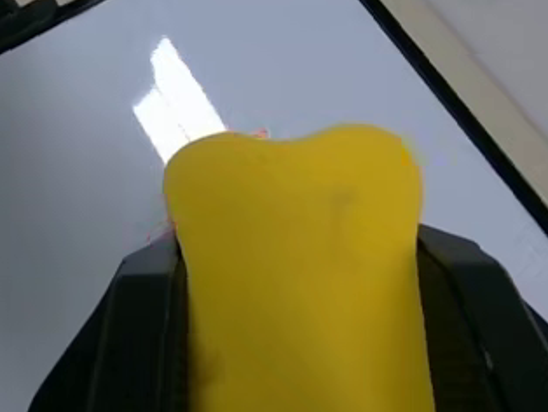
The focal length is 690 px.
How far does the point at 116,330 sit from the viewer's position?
73 millimetres

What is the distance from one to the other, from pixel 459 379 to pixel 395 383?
11 mm

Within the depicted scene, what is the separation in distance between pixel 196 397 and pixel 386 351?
0.078ft

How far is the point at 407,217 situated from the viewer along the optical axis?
0.318 ft

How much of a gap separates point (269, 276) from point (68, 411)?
0.107 ft

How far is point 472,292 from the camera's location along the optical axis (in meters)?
0.080

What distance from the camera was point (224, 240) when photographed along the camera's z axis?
9.2 centimetres

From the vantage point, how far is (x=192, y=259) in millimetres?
91

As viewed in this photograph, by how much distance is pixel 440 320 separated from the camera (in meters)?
0.083

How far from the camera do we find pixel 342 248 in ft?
0.303

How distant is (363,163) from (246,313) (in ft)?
0.097

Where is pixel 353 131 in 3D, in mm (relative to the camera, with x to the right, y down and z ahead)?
(12, -11, 105)

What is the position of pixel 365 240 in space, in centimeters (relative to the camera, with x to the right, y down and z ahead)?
(1.2, 0.5, 9.4)

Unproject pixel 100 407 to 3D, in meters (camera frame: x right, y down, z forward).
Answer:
(-0.016, 0.019, 0.064)

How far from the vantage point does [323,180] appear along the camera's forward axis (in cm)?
9.9

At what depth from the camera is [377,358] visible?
0.278 ft
